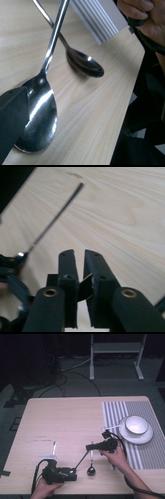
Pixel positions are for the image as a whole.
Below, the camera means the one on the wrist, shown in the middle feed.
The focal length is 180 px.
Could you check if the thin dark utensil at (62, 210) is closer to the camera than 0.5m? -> Yes.
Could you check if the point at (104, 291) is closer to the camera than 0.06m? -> No.
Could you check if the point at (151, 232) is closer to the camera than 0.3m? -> Yes.
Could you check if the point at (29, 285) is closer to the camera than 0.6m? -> Yes.
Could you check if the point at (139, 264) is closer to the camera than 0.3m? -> Yes.
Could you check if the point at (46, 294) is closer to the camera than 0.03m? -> No.
